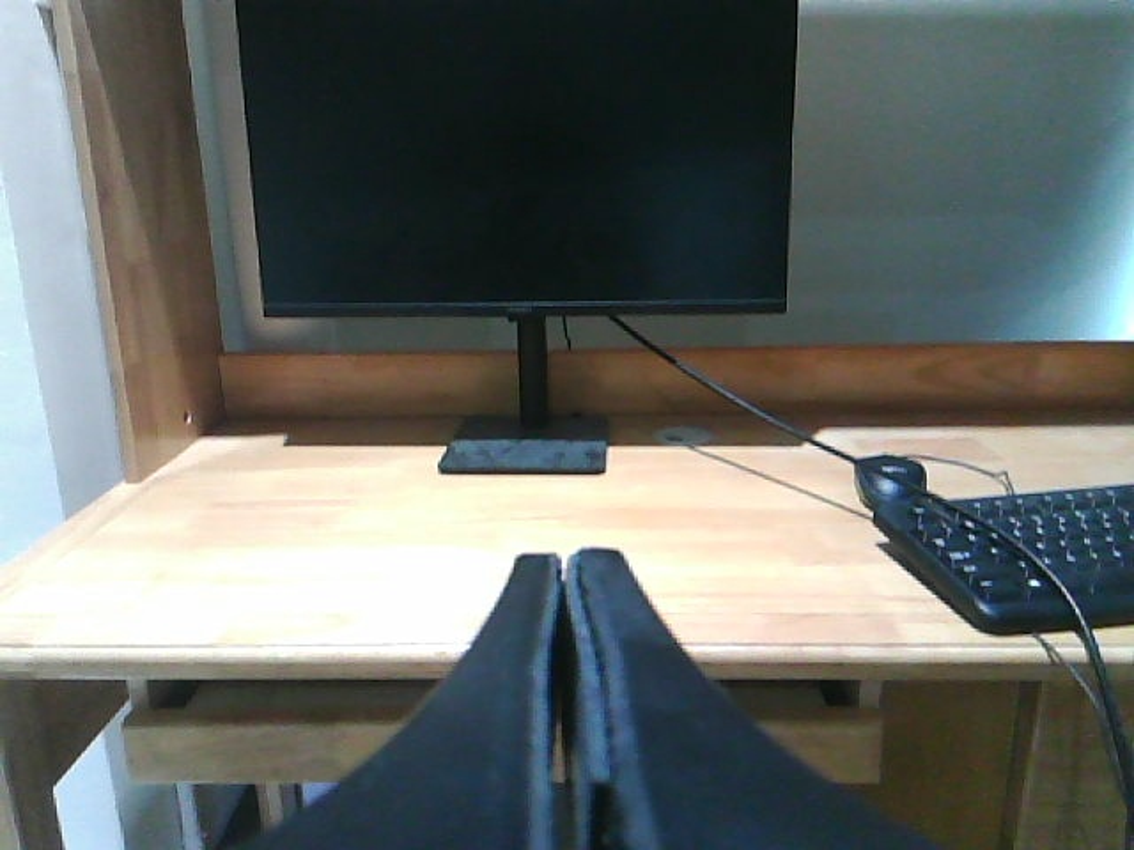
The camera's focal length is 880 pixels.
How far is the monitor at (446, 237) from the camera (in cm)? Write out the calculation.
Real span ~ 52.8 cm
Edge pixels: (256, 237), (789, 237)
Apparent span = 789 - 256 = 533 px
Depth = focal length * real span / apparent span = 880 * 52.8 / 533 = 87.2 cm
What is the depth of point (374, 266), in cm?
89.1
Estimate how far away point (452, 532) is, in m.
0.753
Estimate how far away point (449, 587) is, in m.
0.659
